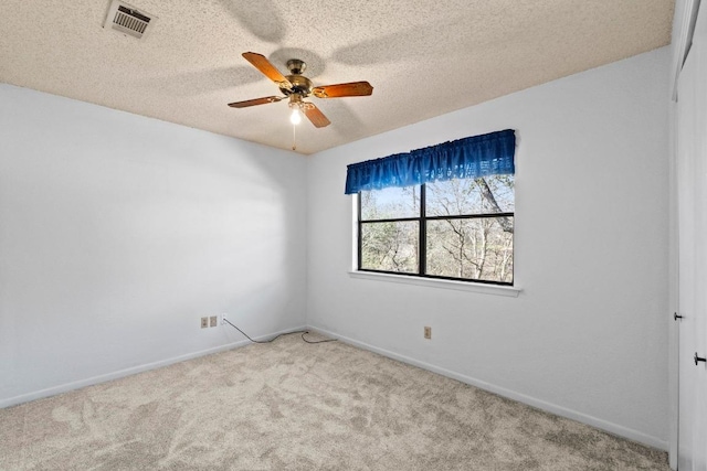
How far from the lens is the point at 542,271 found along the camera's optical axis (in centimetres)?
246

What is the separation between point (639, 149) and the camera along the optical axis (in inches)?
80.8

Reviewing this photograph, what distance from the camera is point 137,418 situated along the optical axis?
2279 mm

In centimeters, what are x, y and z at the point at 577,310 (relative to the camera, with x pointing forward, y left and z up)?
(228, -158, -53)

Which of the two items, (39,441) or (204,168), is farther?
(204,168)

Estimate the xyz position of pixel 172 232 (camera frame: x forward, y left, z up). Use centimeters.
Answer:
(333, 186, 3)

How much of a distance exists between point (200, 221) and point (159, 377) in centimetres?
157

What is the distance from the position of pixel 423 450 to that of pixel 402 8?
2494mm

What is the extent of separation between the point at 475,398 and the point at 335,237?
2.36 meters

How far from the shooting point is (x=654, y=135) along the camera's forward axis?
2.00m

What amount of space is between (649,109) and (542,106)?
63 cm

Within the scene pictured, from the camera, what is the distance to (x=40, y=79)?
2416 mm

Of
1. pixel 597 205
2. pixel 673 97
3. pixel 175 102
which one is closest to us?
pixel 673 97

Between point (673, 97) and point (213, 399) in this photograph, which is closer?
point (673, 97)

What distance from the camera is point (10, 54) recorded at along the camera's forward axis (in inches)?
81.9

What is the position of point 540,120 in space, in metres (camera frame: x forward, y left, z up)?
(2.48, -1.44, 0.88)

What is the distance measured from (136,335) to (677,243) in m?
4.16

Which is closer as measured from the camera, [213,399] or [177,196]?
[213,399]

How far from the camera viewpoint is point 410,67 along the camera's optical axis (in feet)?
7.34

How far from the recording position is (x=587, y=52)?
6.70 ft

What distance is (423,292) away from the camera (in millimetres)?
3211

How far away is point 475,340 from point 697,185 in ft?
6.46

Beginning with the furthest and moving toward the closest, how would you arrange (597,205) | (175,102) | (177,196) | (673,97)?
(177,196), (175,102), (597,205), (673,97)
